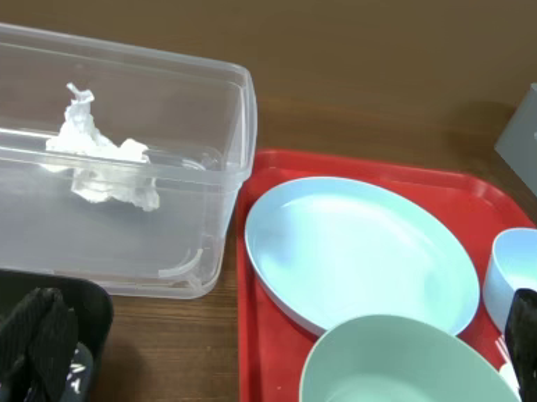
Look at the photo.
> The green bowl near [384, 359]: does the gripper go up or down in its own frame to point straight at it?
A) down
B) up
A) down
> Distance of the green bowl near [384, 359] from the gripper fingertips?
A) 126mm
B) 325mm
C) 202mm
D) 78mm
C) 202mm
